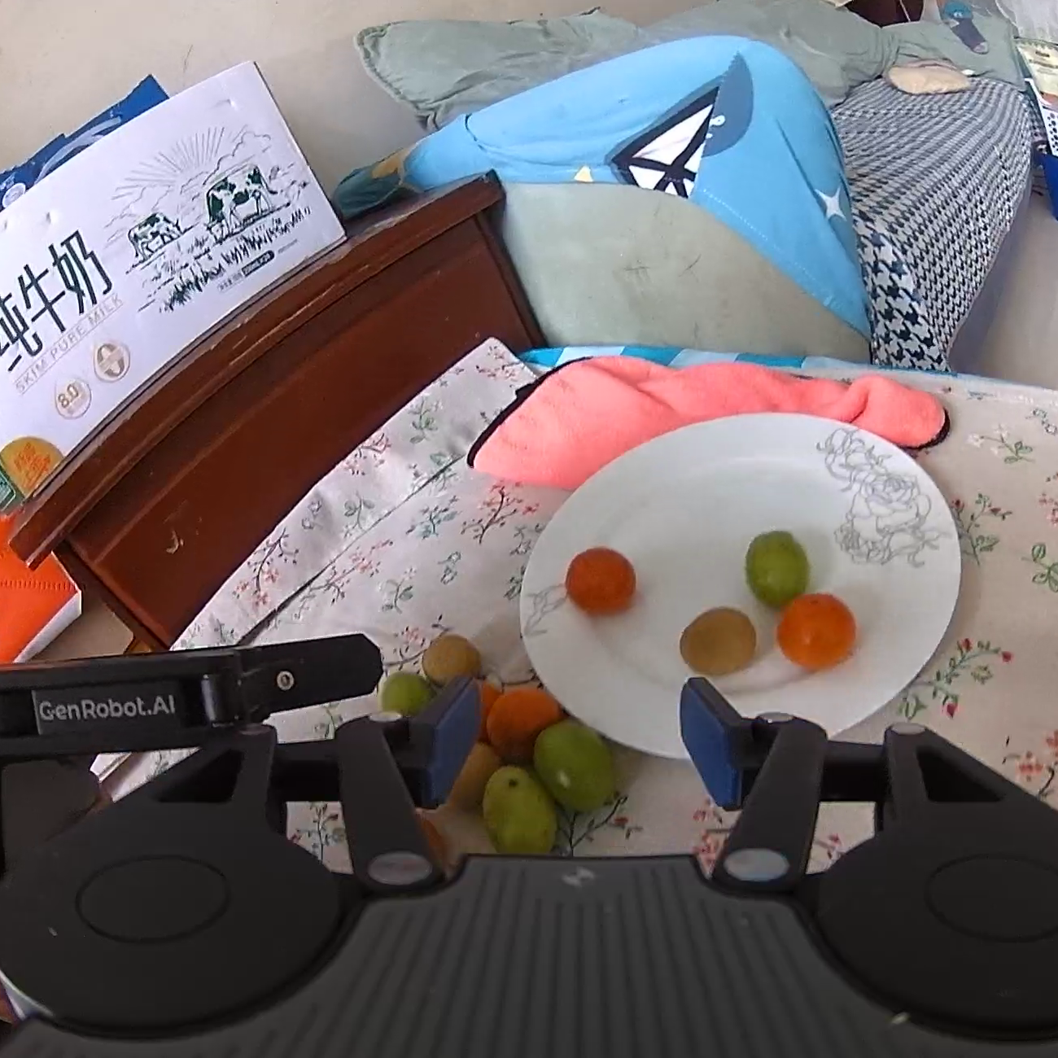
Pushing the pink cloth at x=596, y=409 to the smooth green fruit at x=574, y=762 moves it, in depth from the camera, closer
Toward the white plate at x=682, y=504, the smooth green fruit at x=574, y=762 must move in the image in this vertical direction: up.
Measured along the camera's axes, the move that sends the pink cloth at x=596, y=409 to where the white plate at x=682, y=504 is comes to 43mm right, 65mm down and 65mm back.
